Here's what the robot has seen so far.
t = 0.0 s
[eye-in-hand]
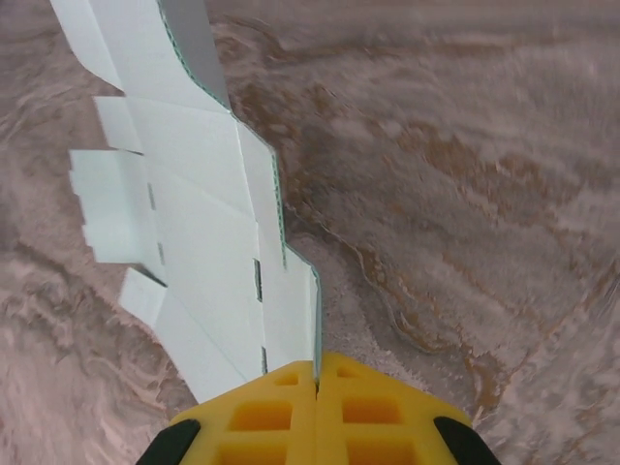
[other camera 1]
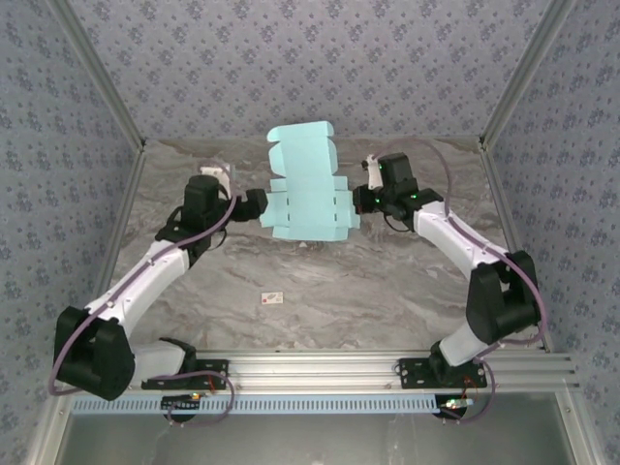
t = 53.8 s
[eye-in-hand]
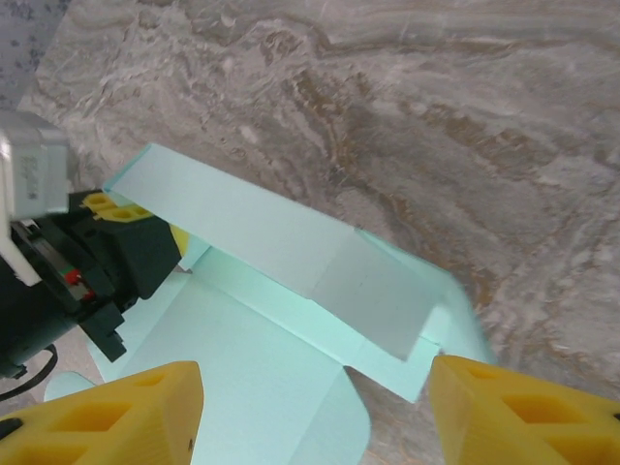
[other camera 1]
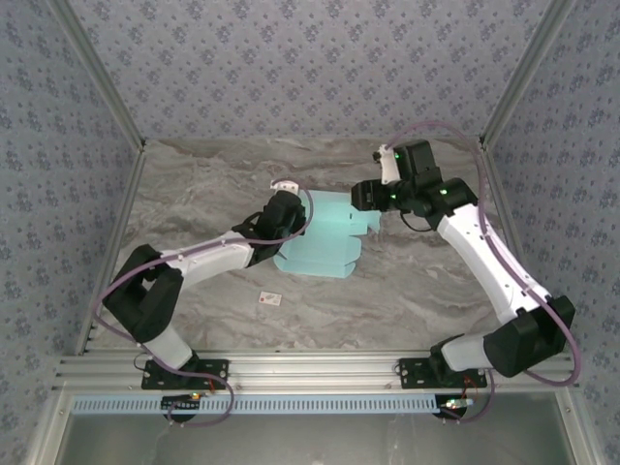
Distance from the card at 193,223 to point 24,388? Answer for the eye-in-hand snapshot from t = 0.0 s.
261 mm
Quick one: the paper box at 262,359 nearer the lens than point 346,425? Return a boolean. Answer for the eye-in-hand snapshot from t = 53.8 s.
false
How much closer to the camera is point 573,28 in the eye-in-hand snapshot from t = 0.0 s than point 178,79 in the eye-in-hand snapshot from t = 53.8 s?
231 mm
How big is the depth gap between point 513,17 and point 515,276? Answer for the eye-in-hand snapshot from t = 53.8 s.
60 mm
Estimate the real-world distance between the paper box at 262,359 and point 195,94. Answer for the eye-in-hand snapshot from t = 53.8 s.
364 mm
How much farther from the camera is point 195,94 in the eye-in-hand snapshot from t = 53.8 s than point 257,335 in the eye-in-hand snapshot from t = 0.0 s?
300 mm
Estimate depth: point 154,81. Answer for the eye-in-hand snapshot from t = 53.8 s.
509 mm
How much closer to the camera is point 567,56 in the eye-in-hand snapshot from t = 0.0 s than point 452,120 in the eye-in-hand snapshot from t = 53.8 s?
101 mm
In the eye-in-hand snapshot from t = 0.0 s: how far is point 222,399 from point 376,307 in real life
189 mm
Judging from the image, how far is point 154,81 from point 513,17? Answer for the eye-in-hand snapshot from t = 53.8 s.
435 mm
